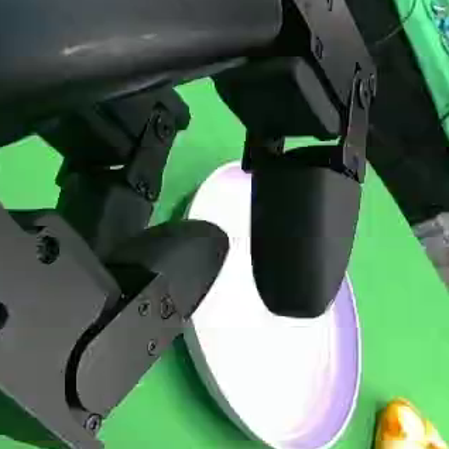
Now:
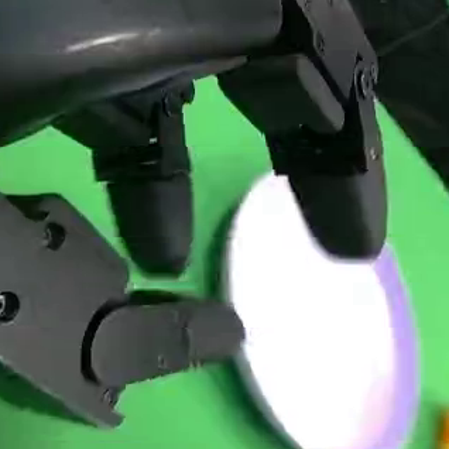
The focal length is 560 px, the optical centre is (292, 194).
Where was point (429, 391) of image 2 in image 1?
[371, 387]
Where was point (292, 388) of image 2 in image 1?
[241, 373]
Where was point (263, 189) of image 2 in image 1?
[218, 178]
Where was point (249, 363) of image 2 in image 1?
[201, 342]
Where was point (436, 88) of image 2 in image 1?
[386, 102]
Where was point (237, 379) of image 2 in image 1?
[188, 360]
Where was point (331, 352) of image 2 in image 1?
[278, 341]
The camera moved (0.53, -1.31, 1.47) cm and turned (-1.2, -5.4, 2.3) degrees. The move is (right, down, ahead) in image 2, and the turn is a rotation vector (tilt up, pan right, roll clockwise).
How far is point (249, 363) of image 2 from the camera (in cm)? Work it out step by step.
In image 1: (201, 342)
Lens distortion: small
Corrected for the turn = (201, 342) rotated by (1.2, 5.4, -2.3) degrees = (260, 330)
Parallax in y = 330 - 363 = -33 px
Pixels from centre = 330 - 194 = 136 px
Depth = (focal length · move down - pixels from centre · move ahead) / parallax = (560 · (-1.31) - 136 · 1.47) / (-33) = (-733.6 - 199.92) / (-33) = -933.52 / (-33) = 28.3 cm
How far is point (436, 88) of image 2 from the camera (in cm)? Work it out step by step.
In image 1: (386, 102)
Lens distortion: small
Corrected for the turn = (386, 102) rotated by (1.2, 5.4, -2.3) degrees = (438, 83)
Parallax in y = 83 - 88 = -5 px, too small to triangulate
Estimated depth ≈ 109.6 cm
